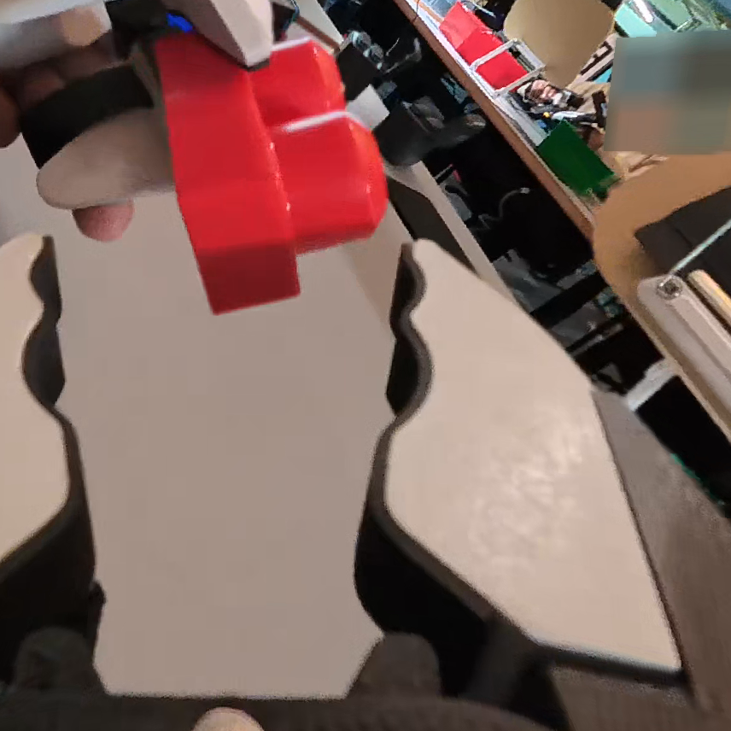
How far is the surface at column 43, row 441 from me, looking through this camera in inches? ~3.0 in.
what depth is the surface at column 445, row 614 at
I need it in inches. ~2.9 in.
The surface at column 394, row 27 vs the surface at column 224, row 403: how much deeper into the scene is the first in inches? ~76.5 in.
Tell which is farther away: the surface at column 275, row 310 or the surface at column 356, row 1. The surface at column 356, row 1.
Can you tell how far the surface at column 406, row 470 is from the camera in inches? ~3.3 in.
